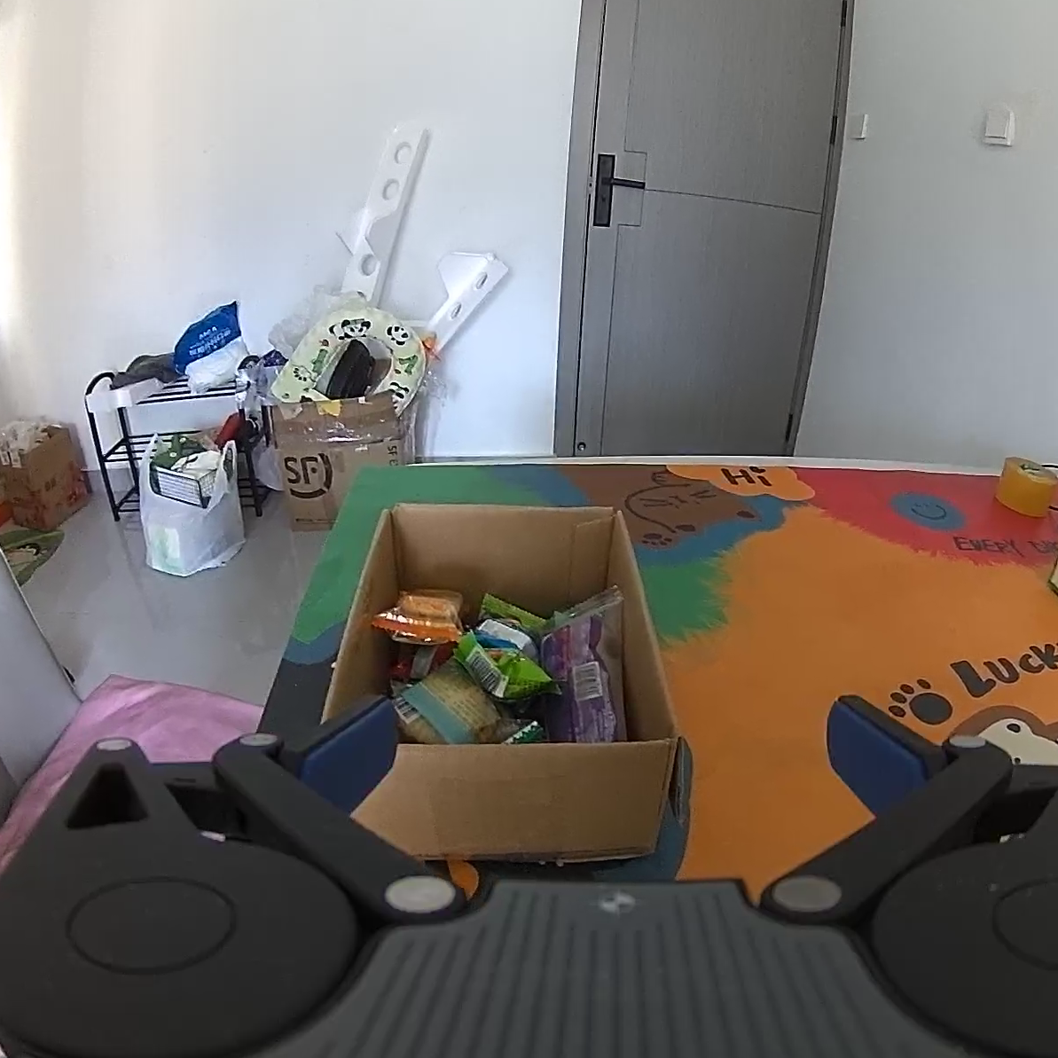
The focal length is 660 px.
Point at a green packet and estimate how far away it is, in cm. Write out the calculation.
Position in the image: (505, 673)
Opposite edges: (458, 643), (537, 694)
Size in pixels = √((537 − 458)² + (694 − 643)²) = 94 px
True size ≈ 5.0 cm
Distance from the camera = focal length × true size ÷ size in pixels = 660 × 5.0 ÷ 94 = 35.1 cm
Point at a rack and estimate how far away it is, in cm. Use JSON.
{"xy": [131, 445], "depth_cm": 184.7}
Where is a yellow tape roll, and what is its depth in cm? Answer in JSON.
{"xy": [1028, 485], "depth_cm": 71.1}
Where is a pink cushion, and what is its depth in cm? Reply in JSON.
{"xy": [180, 725], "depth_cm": 65.4}
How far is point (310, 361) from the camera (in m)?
1.572
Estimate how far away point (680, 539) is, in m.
0.603
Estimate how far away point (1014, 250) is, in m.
1.130
